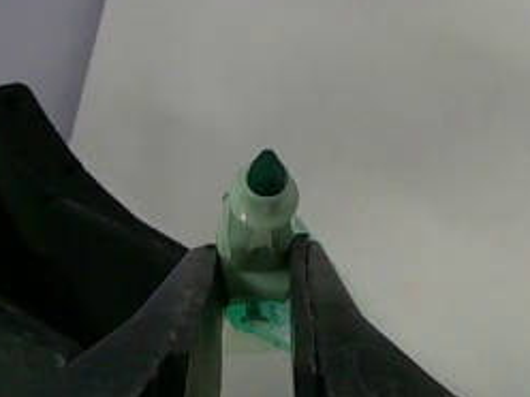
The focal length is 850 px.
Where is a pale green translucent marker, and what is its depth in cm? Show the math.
Position in the image: (257, 229)
Edge pixels: (219, 242), (287, 251)
Size in the image = √((287 − 219)² + (251 − 242)²) = 69 px
Real size ≈ 1.1 cm
Distance from the camera = focal length × real size ÷ size in the image = 850 × 1.1 ÷ 69 = 13.6 cm
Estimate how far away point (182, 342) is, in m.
0.10
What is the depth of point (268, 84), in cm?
52.3
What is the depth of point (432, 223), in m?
0.38
